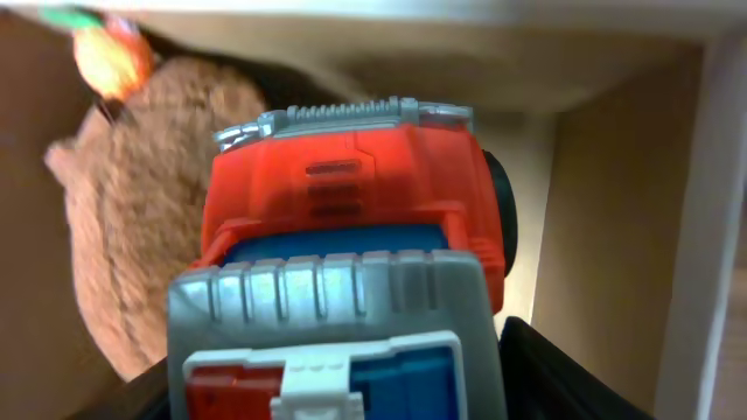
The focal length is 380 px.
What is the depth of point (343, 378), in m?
0.052
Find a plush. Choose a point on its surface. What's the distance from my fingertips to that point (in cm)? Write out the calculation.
Where the fingertips would meet: pixel (369, 347), depth ≈ 9.5 cm
Plush: pixel (128, 268), depth ≈ 10.0 cm
Forward = object depth - fingertip depth = 10.0 - 9.5 = 0.5 cm
Right of the fingertips ≈ -6.4 cm
Down from the fingertips ≈ -1.9 cm
Total distance = √(forward² + right² + down²) = √(0.5² + (-6.4)² + (-1.9)²) = 6.7 cm
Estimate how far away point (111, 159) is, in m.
0.104
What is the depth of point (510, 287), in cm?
17.6
